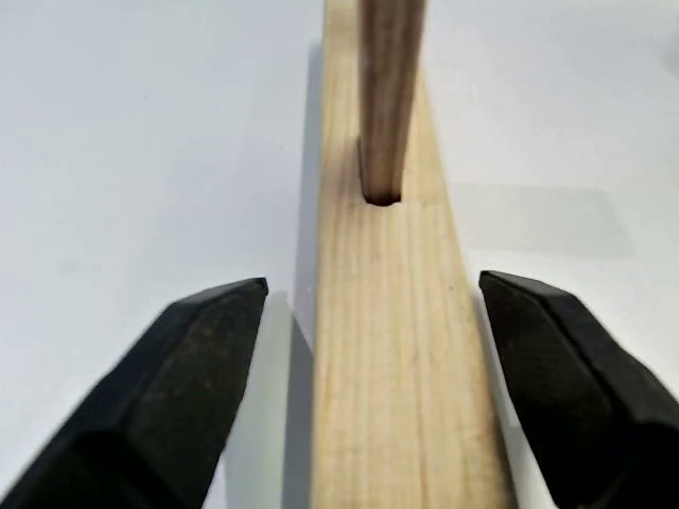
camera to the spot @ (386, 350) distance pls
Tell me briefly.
The camera is 0.074 m from the spot @ (386, 350).

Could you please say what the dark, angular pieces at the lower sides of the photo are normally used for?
Gripping and holding objects

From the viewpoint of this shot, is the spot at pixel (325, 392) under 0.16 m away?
yep

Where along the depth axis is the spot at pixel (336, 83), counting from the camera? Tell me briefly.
0.113 m.

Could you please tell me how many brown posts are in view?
Just one

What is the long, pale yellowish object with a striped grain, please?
It is a flat strip of wood.

